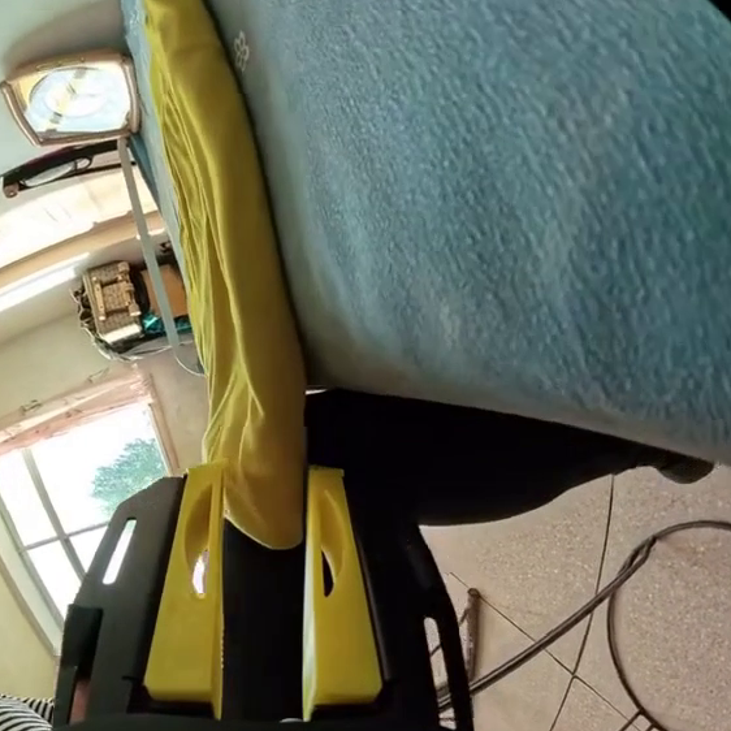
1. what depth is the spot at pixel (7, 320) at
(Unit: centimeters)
About 226.9 centimeters from the camera.
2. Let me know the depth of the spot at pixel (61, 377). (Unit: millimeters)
About 2808 millimeters from the camera.
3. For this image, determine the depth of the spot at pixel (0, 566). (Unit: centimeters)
Roughly 229.7 centimeters.
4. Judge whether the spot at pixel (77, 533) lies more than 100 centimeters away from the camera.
Yes
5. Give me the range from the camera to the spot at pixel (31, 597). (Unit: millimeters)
Depth: 2501 millimeters.
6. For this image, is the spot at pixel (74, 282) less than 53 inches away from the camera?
No
